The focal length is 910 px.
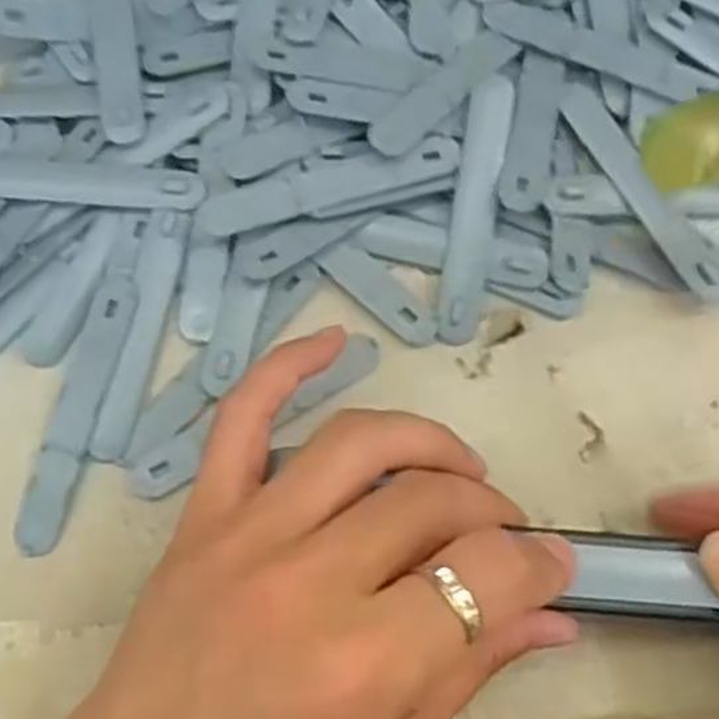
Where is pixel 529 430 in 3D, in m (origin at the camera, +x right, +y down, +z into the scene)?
(0.058, 0.025, 0.319)

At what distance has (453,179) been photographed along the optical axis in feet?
1.083

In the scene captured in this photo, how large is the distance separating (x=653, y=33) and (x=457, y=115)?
0.083 m

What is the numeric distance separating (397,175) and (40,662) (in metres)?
0.203

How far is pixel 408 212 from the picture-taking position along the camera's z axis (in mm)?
338

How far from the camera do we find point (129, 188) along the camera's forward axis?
0.324 meters

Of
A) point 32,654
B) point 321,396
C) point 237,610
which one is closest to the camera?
point 237,610

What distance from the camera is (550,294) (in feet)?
1.069

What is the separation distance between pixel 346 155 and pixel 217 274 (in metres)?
0.064

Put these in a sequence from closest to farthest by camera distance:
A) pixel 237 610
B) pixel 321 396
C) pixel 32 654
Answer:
pixel 237 610 < pixel 32 654 < pixel 321 396

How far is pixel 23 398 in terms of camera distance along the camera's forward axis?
12.18 inches

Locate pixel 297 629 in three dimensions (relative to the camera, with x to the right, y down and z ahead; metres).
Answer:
(-0.014, 0.060, 0.202)

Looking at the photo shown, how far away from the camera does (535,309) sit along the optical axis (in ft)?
1.078

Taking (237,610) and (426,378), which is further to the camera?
(426,378)

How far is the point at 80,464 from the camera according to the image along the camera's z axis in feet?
0.998

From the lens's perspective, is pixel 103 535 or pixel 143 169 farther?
pixel 143 169

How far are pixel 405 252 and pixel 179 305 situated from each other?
3.30 inches

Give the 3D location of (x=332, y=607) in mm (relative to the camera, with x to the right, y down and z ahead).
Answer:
(-6, 56, 206)

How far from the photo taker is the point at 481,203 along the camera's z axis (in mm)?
326

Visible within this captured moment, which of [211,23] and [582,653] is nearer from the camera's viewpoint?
[582,653]

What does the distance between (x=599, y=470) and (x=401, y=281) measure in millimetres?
95

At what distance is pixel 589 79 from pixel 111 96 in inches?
6.95

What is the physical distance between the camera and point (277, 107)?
335mm
